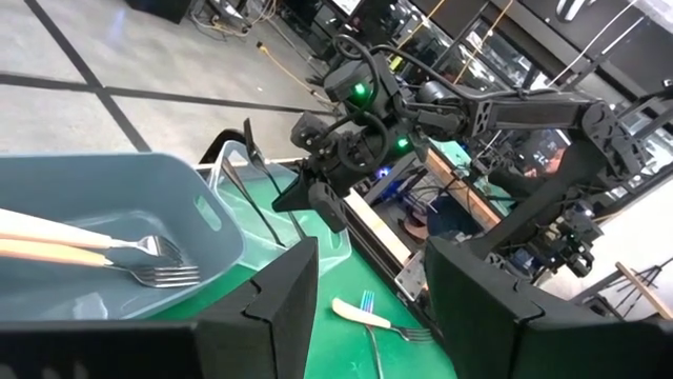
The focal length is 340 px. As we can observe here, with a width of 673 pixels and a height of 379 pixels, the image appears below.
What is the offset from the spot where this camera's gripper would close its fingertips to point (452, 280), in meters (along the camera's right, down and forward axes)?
(0.018, 0.002, -0.026)

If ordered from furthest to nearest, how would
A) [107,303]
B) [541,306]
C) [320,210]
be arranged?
1. [320,210]
2. [107,303]
3. [541,306]

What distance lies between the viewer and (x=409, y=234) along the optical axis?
2.421m

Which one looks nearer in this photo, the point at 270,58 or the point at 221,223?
the point at 221,223

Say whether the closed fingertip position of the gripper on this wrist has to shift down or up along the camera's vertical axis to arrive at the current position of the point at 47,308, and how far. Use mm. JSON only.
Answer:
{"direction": "down", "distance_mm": 71}

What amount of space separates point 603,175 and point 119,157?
565mm

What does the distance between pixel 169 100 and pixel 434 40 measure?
3913mm

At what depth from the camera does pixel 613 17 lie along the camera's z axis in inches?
158.00

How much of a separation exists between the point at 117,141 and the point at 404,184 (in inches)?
80.22

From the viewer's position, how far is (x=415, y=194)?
115.57 inches

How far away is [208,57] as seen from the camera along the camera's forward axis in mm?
2952

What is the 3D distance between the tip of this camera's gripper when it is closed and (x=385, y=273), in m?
0.523

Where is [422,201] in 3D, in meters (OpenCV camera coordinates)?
(0.695, 0.073, 2.888)

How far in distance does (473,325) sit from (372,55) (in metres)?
0.354

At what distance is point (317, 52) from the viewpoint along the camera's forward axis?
5.342 metres

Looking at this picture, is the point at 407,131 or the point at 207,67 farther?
the point at 207,67

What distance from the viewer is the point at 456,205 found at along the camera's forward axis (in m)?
2.078

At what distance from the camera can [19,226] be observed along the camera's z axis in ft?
0.737

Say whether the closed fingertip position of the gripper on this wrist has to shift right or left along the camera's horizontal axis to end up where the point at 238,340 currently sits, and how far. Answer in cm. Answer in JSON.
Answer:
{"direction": "left", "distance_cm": 2.3}

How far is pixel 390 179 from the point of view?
213.0cm

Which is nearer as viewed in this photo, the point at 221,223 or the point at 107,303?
the point at 107,303

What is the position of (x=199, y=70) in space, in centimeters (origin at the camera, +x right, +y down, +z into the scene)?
(-110.8, -96.7, 266.7)

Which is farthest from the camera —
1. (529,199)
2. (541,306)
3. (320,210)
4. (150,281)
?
(529,199)

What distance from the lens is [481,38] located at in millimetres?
4654

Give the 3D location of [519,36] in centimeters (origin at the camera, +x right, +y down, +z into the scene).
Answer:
(238.9, -207.7, 448.1)

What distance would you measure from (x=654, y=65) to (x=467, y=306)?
5.519 m

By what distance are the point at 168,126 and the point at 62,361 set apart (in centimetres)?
215.0
